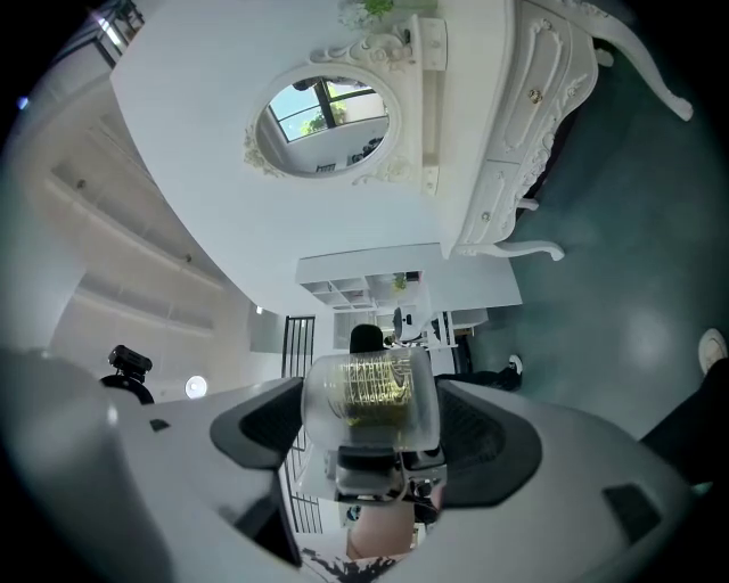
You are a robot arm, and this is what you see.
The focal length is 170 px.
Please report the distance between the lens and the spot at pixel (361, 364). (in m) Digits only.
0.10
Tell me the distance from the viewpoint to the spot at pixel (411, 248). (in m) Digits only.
1.44
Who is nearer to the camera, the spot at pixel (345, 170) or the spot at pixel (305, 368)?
spot at pixel (345, 170)
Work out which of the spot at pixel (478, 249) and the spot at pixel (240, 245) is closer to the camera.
spot at pixel (478, 249)
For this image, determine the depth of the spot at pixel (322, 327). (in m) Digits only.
3.62
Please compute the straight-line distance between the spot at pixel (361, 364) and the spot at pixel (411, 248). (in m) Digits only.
1.46
